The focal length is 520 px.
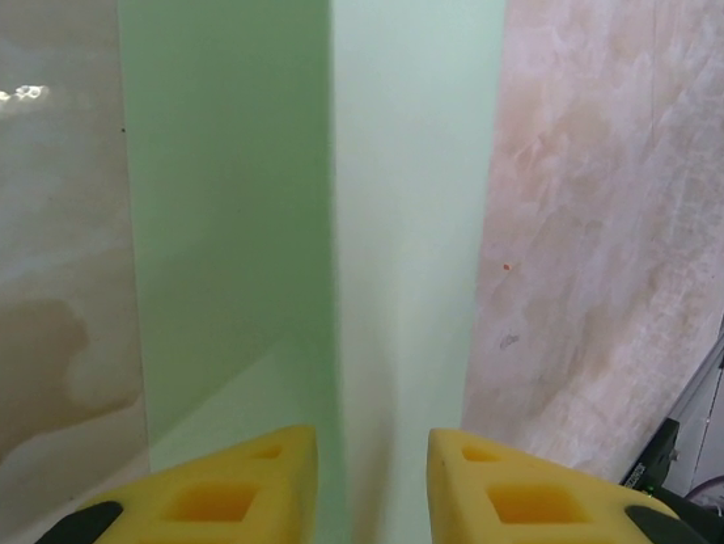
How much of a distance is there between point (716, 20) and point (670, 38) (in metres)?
0.068

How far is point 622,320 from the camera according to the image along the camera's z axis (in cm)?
28.5

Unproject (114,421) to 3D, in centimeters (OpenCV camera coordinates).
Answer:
(-4.4, 2.6, 9.1)

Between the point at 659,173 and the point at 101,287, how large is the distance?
0.272 metres

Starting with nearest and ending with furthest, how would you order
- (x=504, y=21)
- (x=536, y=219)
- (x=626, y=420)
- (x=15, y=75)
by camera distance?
1. (x=15, y=75)
2. (x=504, y=21)
3. (x=536, y=219)
4. (x=626, y=420)

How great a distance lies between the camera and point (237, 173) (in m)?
0.087

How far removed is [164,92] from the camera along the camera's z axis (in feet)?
0.259

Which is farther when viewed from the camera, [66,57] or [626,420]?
[626,420]

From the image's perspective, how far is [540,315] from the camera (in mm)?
205

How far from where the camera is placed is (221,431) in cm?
10.0

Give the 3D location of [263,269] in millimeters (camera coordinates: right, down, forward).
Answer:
(-18, 0, 93)

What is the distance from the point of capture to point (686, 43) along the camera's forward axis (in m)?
0.242

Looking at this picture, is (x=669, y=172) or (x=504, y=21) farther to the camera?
(x=669, y=172)

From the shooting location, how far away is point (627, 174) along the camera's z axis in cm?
23.3

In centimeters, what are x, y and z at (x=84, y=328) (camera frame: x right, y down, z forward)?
(-4.5, 0.9, 8.3)

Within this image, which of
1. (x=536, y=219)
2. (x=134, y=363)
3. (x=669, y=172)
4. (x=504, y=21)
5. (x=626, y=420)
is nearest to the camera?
(x=134, y=363)

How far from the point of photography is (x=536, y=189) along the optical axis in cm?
17.5

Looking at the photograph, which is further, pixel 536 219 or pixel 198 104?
pixel 536 219

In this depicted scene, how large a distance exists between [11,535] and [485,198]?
13.1cm

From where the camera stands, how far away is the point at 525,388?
21.5 cm

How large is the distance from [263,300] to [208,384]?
0.019 meters

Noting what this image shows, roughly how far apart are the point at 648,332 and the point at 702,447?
0.486m

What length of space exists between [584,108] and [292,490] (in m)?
0.170
